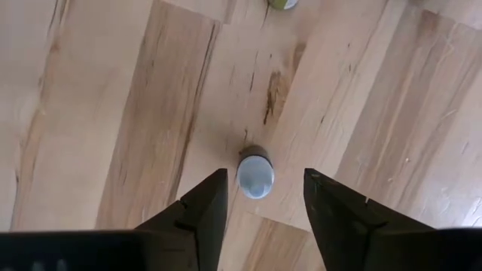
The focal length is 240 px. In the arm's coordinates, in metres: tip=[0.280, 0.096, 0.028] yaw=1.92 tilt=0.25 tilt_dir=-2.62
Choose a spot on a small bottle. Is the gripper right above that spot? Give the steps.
Small bottle: at (254, 178)
Going straight down, the gripper lands at: (266, 174)
Error right in the image ≈ -0.006 m
Error up in the image ≈ -0.001 m
Image right, in the arm's axes = (cos(yaw), sin(yaw)) = (cos(1.92), sin(1.92)) = (-0.342, 0.940)
Image up, in the arm's axes = (-sin(yaw), cos(yaw)) = (-0.940, -0.342)
Move = error right · image right + error up · image up = -0.006 · (-0.342, 0.940) + (-0.001) · (-0.940, -0.342) = (0.003, -0.005) m
Target = tip + move = (0.280, 0.096) + (0.003, -0.005) = (0.283, 0.091) m
Distance to move = √(0.003² + (-0.005)²) = 0.006 m
Lined up (within 0.02 m)? 0.006 < 0.02, so yes
